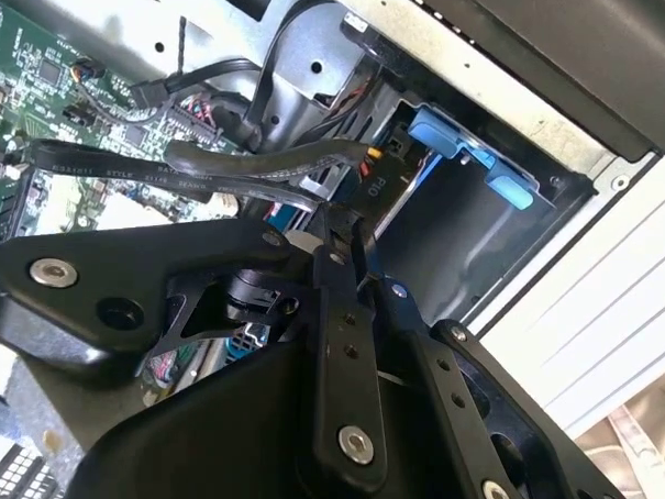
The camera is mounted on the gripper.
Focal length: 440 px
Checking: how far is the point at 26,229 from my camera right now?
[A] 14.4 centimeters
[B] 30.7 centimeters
[B] 30.7 centimeters
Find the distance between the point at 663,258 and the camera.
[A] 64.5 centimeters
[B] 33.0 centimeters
[B] 33.0 centimeters
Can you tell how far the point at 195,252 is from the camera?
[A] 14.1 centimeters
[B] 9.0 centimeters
[B] 9.0 centimeters
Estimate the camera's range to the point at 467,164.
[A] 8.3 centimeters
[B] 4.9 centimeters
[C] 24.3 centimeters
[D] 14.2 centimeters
[C] 24.3 centimeters
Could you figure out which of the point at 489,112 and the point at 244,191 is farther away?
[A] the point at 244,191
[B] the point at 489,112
[A] the point at 244,191
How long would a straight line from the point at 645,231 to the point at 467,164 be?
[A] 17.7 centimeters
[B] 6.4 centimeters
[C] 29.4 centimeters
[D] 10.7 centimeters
[A] 17.7 centimeters
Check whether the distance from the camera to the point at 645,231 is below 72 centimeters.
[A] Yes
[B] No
[A] Yes
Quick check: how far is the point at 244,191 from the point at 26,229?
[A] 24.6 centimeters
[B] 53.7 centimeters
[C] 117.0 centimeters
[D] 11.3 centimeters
[A] 24.6 centimeters
